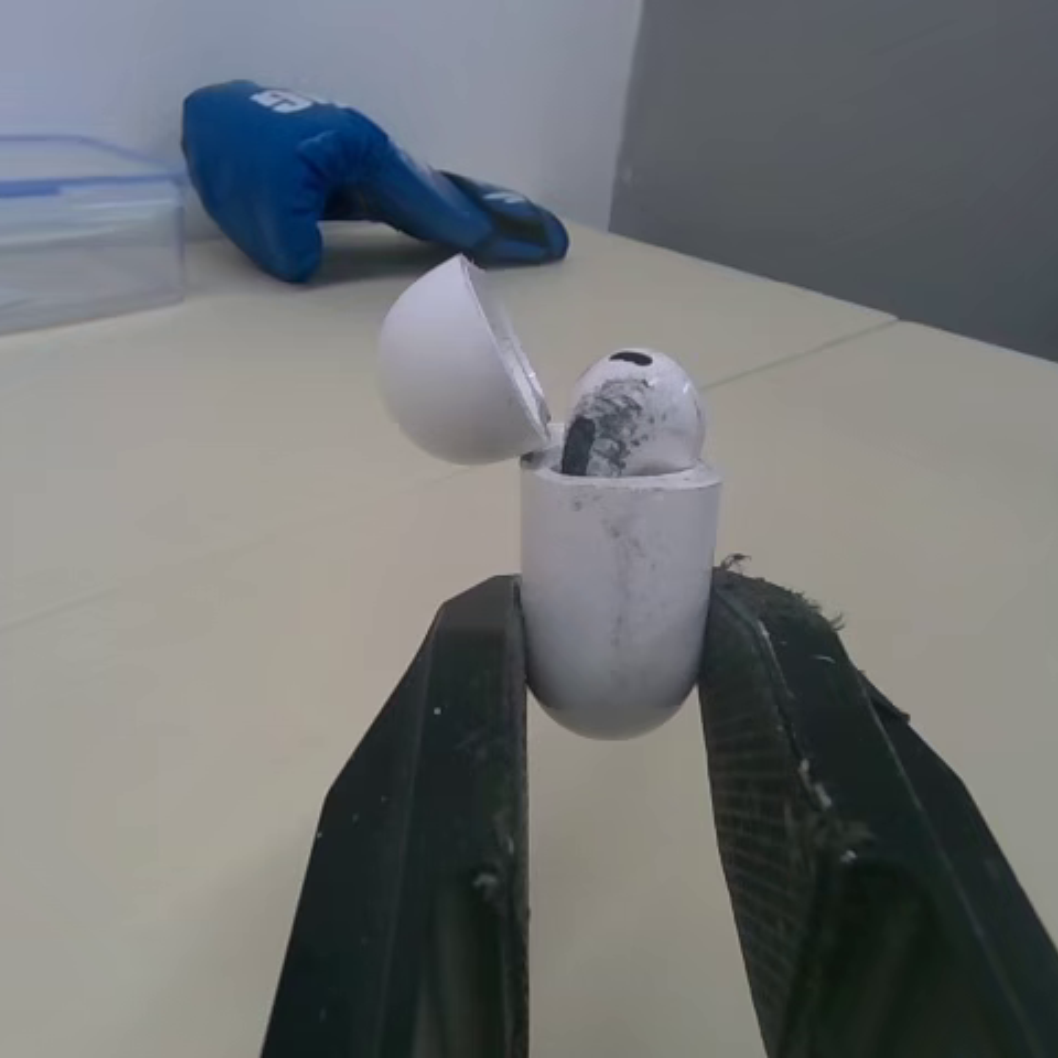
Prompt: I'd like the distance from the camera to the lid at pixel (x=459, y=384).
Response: 3.2 inches

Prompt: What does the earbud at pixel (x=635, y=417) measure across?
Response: 0.5 inches

